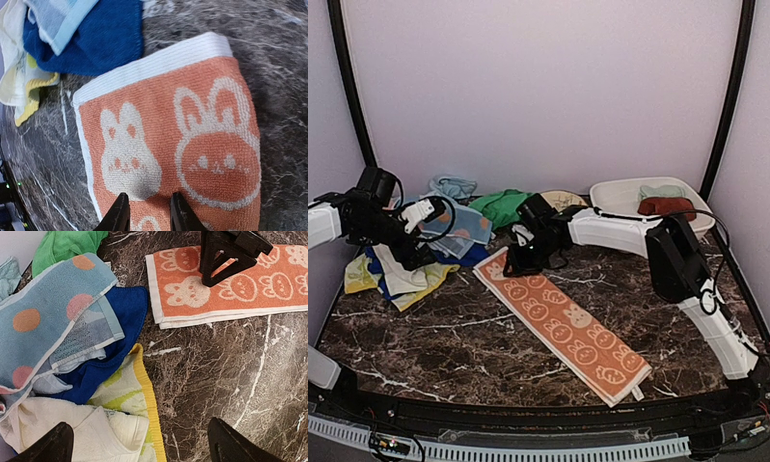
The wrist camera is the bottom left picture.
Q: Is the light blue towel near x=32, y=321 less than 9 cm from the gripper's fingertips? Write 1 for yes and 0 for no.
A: 0
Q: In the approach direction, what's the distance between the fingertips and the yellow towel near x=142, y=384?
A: 12.1 cm
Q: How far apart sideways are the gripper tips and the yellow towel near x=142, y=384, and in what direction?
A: Right: 0.4 cm
